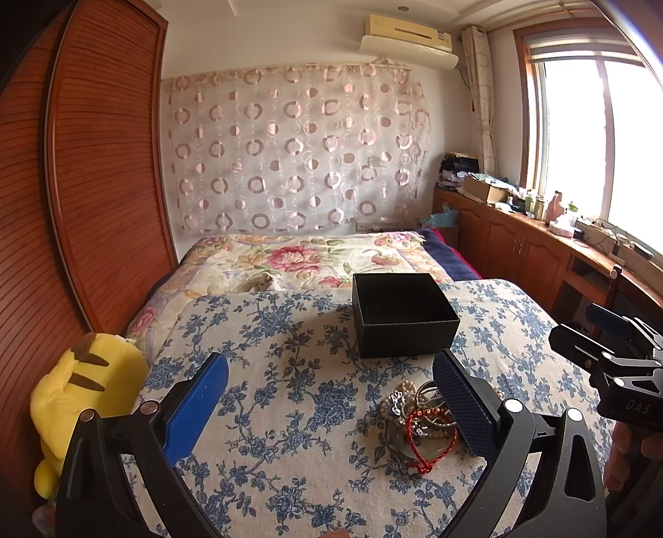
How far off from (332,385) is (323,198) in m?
2.004

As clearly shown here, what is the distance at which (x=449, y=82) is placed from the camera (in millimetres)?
1652

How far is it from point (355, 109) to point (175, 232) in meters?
1.909

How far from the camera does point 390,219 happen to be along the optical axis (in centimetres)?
222.2

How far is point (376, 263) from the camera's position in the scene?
1.225 meters

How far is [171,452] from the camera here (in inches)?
2.04

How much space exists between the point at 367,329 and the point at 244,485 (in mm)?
215

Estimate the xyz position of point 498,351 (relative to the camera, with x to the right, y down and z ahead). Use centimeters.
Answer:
(24.5, 10.3, 30.6)

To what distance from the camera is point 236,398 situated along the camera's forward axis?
0.256 metres

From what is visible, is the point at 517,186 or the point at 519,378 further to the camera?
the point at 517,186

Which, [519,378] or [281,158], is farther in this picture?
[281,158]

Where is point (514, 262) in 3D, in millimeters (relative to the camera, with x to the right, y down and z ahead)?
(1164, -119, 1316)

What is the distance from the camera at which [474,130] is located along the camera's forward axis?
180.8 centimetres

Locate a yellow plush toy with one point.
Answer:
[79, 393]

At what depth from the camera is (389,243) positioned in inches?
56.41

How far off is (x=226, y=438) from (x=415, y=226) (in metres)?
2.317

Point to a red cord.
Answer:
[427,449]

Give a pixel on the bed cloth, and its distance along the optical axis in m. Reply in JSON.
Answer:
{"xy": [265, 372], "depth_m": 0.294}

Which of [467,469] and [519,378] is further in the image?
[519,378]

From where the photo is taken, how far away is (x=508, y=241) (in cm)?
135.1
